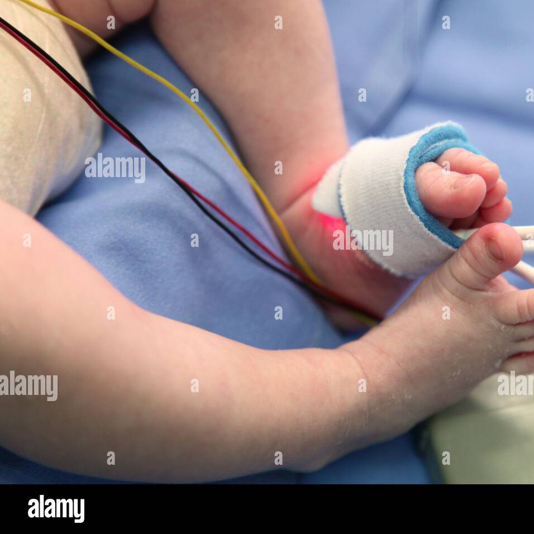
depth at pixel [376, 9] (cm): 35.2
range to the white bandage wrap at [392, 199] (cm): 26.3
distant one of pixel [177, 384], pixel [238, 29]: pixel [238, 29]
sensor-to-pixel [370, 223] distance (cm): 27.5
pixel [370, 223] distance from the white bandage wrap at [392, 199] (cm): 1.5
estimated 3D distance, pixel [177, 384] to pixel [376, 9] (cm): 18.3
